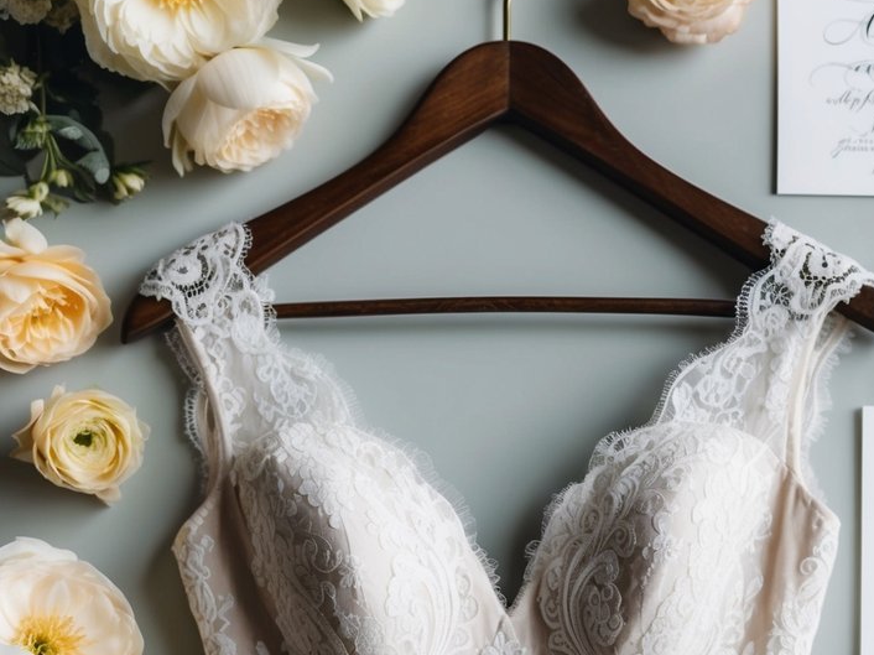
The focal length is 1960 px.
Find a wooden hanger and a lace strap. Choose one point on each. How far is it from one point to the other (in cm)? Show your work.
Wooden hanger: pixel (544, 114), depth ≈ 112.8 cm
Lace strap: pixel (774, 347), depth ≈ 111.5 cm
Gap across the image ≈ 18.9 cm
Depth gap = 112.8 - 111.5 = 1.3 cm
Total distance = √(gap across the image² + depth gap²) = √(18.9² + 1.3²) = 18.9 cm
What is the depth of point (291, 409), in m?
1.112
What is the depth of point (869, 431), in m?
1.148
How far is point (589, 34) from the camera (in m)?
1.159
